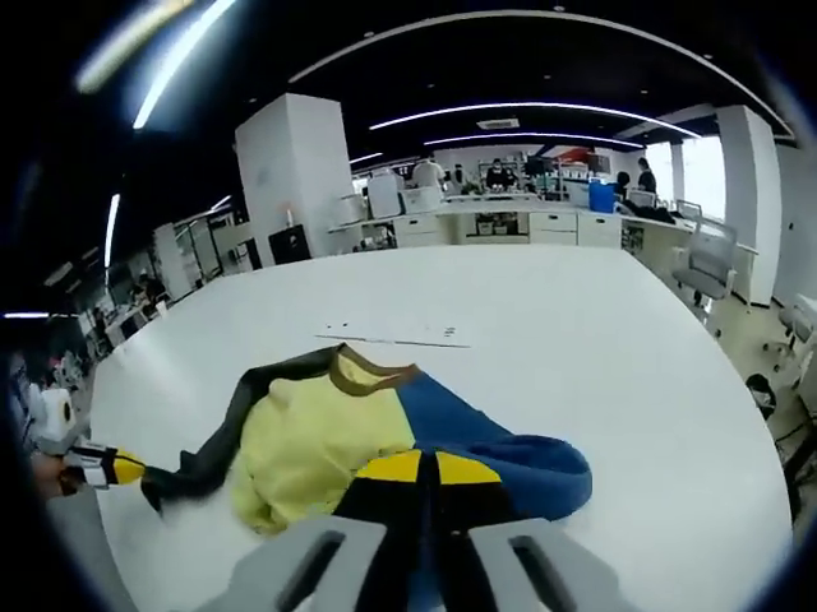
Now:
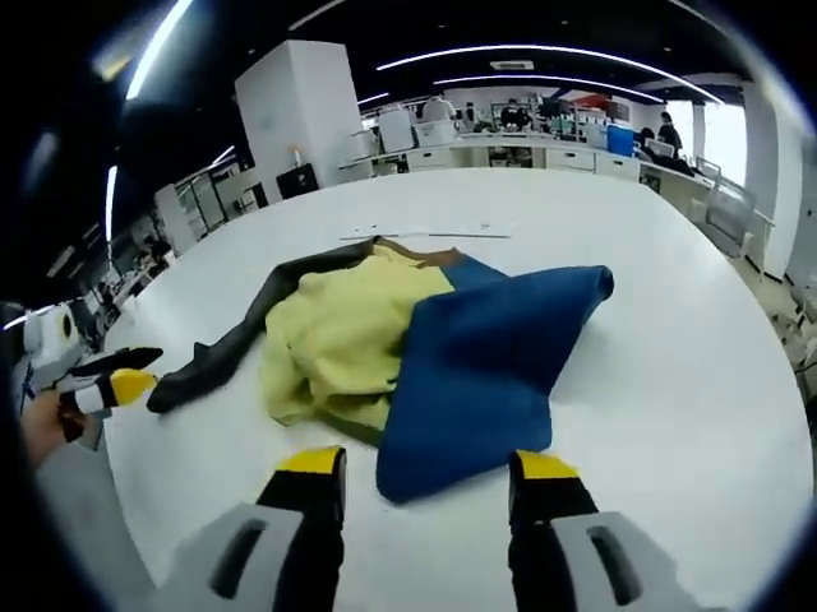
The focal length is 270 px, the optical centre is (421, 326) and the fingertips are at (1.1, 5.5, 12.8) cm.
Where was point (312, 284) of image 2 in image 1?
[279, 396]
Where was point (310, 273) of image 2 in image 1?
[280, 379]
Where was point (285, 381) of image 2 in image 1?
[252, 503]
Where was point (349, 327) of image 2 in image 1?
[298, 475]
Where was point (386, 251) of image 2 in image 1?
[348, 364]
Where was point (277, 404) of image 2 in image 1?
[248, 517]
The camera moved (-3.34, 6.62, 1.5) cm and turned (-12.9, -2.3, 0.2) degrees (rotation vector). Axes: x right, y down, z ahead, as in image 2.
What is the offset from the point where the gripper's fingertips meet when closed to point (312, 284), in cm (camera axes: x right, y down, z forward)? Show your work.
Same point in image 1: (279, 396)
Lens distortion: too large to triangulate
Estimated depth ≈ 28.3 cm
Right of the camera ≈ -12.3 cm
Down from the camera ≈ -4.6 cm
From the fingertips = (right, down, depth) - fingertips = (-12.3, -4.6, 28.3) - (1.1, 5.5, 12.8) = (-13.4, -10.1, 15.5) cm
If I closed now, would that point be between the fingertips? no
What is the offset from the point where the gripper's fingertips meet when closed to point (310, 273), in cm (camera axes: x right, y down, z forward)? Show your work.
Same point in image 1: (280, 379)
Lens distortion: too large to triangulate
Estimated depth ≈ 30.9 cm
Right of the camera ≈ -13.7 cm
Down from the camera ≈ -6.5 cm
From the fingertips = (right, down, depth) - fingertips = (-13.7, -6.5, 30.9) - (1.1, 5.5, 12.8) = (-14.8, -12.0, 18.1) cm
If I closed now, would that point be between the fingertips? no
